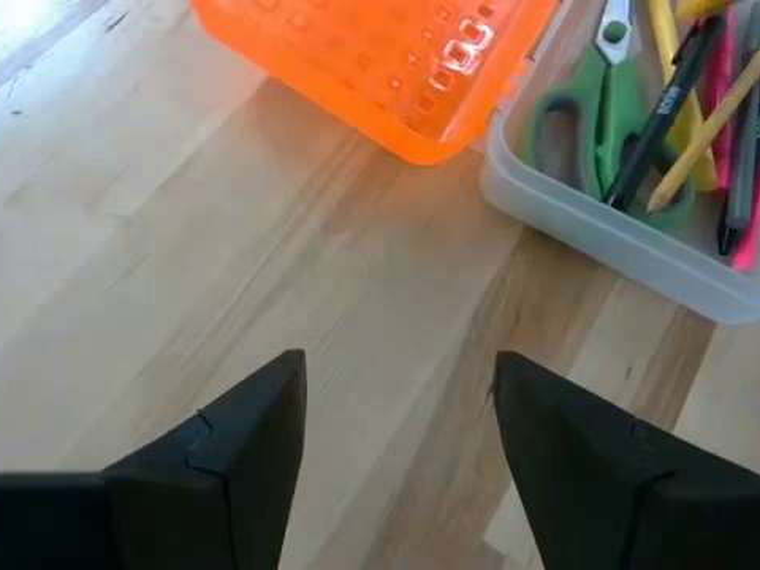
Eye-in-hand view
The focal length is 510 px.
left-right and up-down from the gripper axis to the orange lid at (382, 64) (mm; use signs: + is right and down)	-1, -73
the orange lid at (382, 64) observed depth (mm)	236
